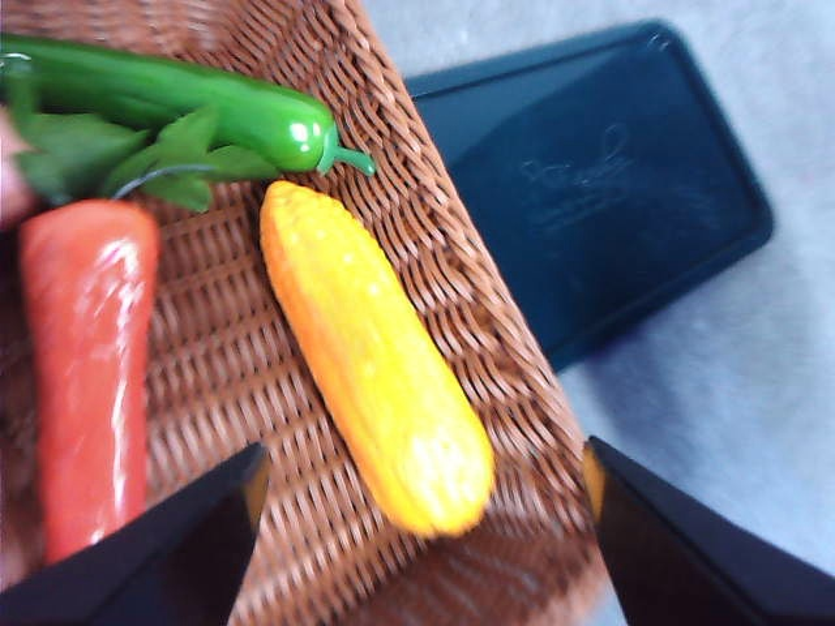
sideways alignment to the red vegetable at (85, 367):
left by 4.0 inches
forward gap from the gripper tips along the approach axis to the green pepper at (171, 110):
4.4 inches
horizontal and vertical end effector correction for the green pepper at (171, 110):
left by 3.5 inches, up by 2.6 inches
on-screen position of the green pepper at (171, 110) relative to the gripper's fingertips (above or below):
above
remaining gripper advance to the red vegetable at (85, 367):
2.2 inches
